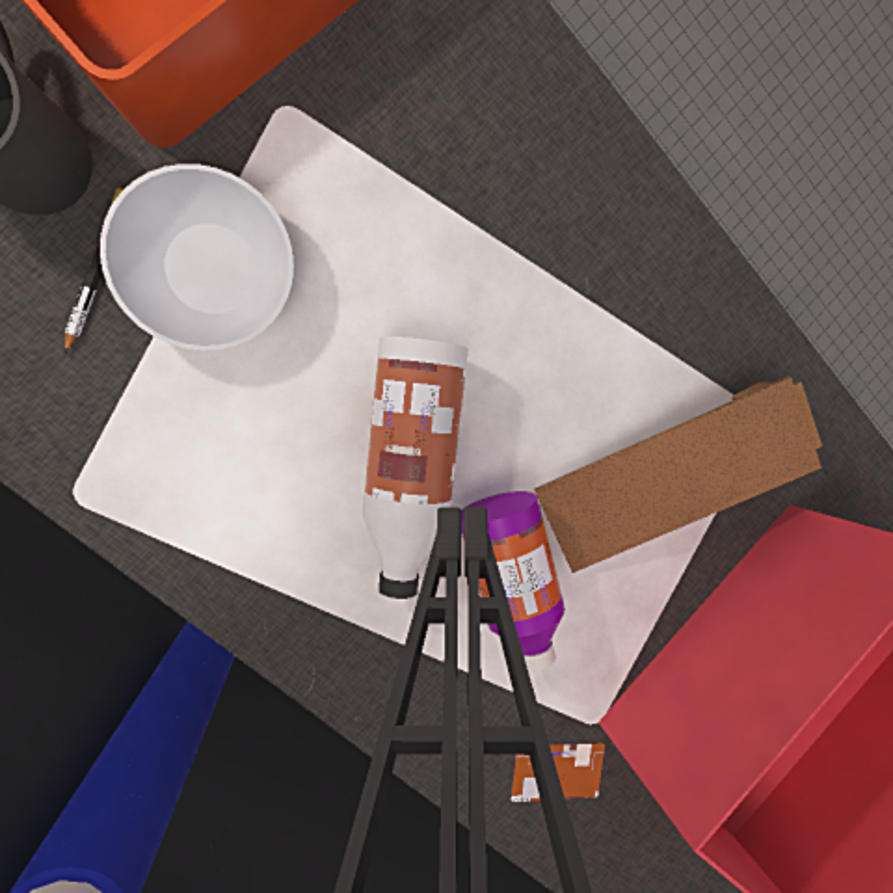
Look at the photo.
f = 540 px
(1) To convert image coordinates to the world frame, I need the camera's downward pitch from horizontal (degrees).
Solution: 77°.
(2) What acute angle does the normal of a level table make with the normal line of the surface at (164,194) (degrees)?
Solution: 58°.
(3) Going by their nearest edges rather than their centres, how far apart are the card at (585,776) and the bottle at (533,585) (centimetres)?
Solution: 9.9 cm.
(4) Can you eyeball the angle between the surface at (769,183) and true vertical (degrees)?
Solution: 90°.
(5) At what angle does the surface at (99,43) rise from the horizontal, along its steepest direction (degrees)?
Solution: 0°.
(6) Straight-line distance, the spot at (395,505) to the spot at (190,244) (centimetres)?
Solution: 23.5 cm.
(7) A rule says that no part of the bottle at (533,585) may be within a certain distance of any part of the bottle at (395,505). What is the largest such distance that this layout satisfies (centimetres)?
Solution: 0.8 cm.
